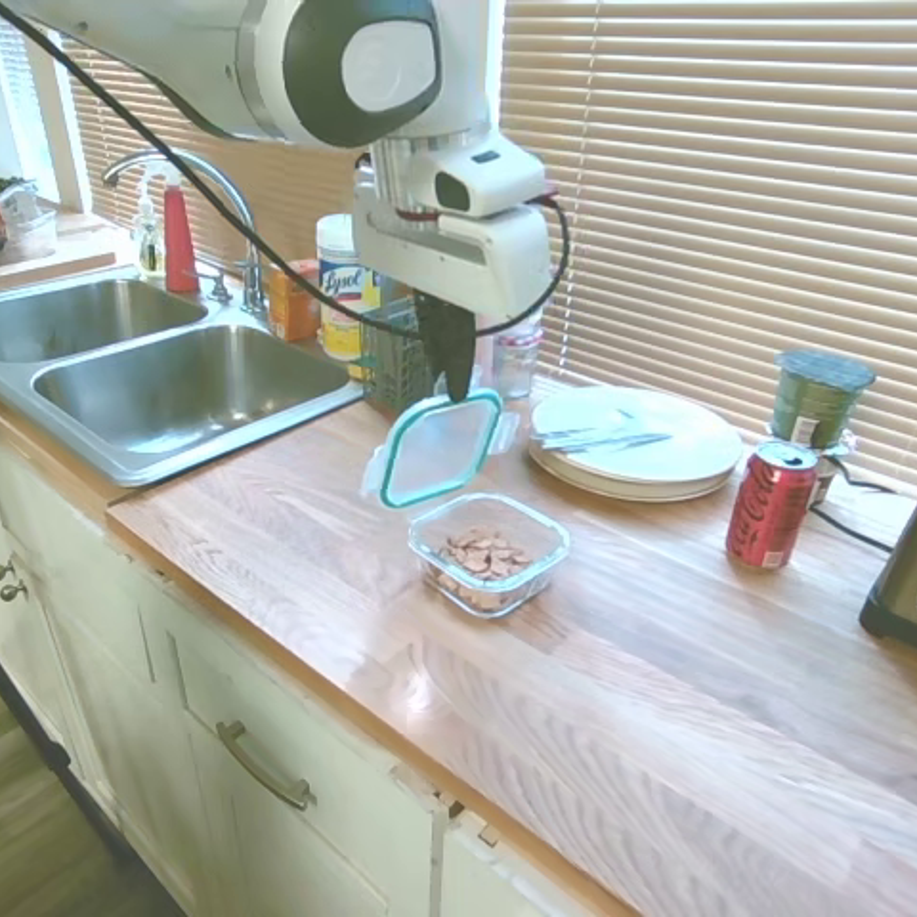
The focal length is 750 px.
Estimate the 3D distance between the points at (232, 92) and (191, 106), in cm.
5.6
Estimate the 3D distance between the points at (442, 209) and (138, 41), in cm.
21.2
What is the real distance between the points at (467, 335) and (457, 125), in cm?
16.8
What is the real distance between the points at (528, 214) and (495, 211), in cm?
2.5
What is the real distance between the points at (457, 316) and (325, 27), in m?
0.240
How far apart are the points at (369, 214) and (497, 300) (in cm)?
15.6
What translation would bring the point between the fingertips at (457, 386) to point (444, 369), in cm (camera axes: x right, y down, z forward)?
-1.3, -1.3, -1.7
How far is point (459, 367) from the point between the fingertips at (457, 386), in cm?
2.9
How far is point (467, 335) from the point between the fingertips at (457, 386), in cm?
5.7
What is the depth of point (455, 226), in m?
0.519
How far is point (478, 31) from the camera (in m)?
0.473
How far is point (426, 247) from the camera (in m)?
0.565
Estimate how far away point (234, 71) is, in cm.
43.8
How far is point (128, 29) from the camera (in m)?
0.438
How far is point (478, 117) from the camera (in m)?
0.498
